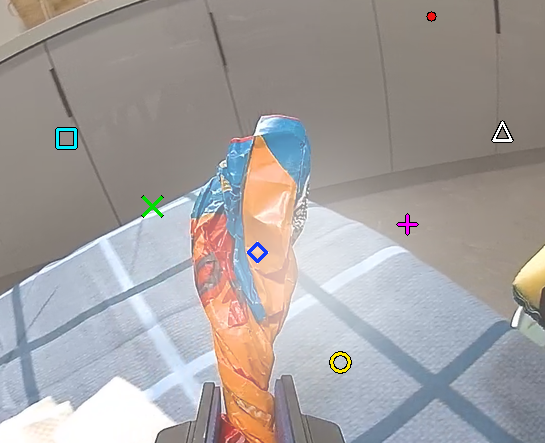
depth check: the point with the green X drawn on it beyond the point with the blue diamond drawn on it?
yep
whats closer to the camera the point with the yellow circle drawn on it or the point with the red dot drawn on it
the point with the yellow circle drawn on it
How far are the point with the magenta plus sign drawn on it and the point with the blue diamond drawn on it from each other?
109.7 cm
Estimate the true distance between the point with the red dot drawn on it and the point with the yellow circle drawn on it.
109.8 cm
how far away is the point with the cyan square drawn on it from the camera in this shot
102.6 cm
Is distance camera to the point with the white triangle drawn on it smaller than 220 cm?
yep
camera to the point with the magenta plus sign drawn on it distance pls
114.1 cm
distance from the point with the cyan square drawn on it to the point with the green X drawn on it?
33.0 cm
